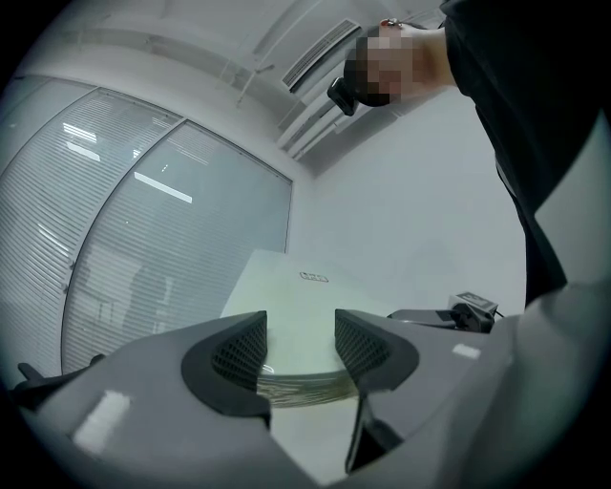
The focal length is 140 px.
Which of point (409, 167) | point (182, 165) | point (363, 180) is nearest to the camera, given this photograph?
point (182, 165)

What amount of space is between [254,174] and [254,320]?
3.836ft

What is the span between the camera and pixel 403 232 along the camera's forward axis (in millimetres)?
700

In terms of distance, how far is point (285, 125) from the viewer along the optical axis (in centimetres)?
149.3

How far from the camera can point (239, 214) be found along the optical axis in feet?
2.745

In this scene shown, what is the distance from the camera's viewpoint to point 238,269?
28.60 inches

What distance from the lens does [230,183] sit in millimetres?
851

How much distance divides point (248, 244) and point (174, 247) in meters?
0.396

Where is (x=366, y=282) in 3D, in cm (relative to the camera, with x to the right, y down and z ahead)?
(35.2, 22.1, 77.6)

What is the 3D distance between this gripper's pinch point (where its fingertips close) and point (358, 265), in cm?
80.8

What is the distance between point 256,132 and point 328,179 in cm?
87.4

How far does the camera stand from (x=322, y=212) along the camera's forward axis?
4.183 feet

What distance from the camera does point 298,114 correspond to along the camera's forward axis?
53.58 inches

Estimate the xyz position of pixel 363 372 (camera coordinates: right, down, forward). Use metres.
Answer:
(0.033, 0.074, 0.063)

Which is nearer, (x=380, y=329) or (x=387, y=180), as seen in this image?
(x=380, y=329)

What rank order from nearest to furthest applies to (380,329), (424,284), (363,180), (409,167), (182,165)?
(380,329), (424,284), (182,165), (409,167), (363,180)

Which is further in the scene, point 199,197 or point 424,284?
point 199,197

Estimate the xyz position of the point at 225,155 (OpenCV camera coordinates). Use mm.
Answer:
(-578, -651, 881)

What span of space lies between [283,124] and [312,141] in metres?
0.595

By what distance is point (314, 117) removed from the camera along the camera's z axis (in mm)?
1147

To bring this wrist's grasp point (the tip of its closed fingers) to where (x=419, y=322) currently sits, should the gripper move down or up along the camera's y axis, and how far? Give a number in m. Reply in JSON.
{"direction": "down", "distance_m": 0.032}

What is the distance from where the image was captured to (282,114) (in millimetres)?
1572

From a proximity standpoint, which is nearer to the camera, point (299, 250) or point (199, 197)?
point (199, 197)

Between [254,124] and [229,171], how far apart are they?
2.626 ft

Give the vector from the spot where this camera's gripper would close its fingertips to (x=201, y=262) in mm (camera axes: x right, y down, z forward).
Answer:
(-503, 35, 496)

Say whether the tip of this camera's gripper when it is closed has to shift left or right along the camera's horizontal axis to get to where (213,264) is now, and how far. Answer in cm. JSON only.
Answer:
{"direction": "left", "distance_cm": 46.3}

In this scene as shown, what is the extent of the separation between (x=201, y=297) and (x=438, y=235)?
1161 millimetres
